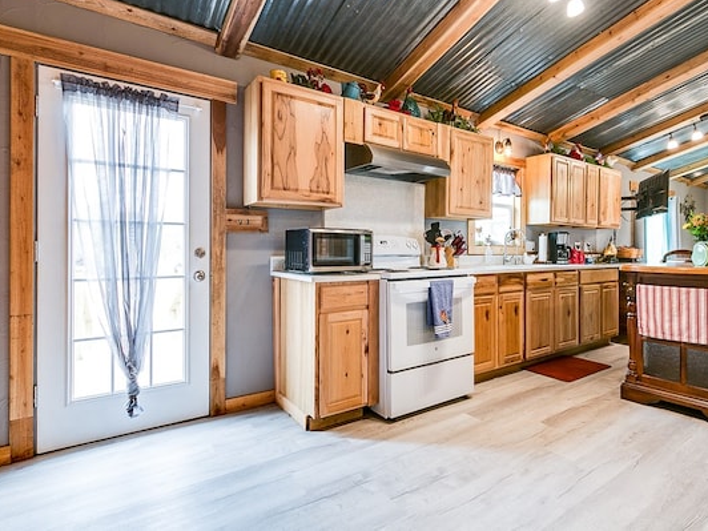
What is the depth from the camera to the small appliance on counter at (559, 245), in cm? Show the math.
Opposite edges: (560, 231), (560, 263)
Actual size parallel to the image plane ≈ 38.5 cm
Size in pixels = 263 - 231 = 32 px
Focal length ≈ 400 px
Distance from the camera = focal length * actual size / size in pixels = 400 * 38.5 / 32 = 481.2 cm
